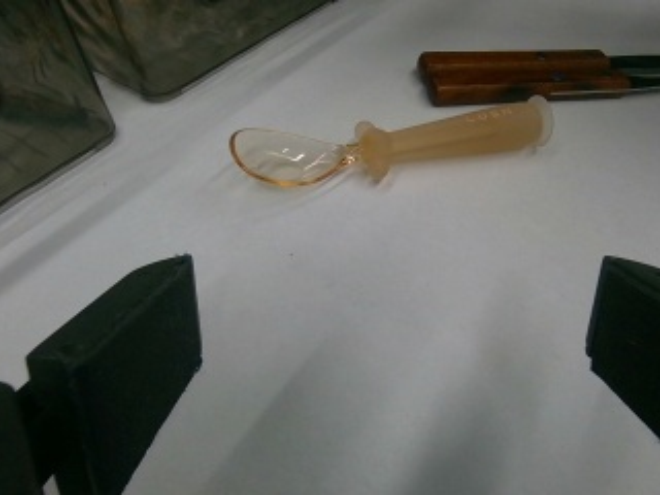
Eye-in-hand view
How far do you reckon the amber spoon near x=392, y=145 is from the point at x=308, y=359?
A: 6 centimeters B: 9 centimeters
B: 9 centimeters

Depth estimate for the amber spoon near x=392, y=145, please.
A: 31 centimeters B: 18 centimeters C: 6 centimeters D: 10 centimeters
B: 18 centimeters

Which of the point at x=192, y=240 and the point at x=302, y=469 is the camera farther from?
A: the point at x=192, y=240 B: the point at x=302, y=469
A: the point at x=192, y=240

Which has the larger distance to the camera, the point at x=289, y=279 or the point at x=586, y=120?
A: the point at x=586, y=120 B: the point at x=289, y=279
A: the point at x=586, y=120

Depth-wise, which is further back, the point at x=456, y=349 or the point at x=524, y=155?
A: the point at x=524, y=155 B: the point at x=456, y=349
A: the point at x=524, y=155

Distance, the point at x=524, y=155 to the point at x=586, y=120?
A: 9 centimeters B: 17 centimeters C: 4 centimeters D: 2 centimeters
C: 4 centimeters

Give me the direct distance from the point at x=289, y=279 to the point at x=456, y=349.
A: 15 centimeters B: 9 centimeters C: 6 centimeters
C: 6 centimeters

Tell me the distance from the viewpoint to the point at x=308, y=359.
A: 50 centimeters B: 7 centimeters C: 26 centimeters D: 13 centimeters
D: 13 centimeters

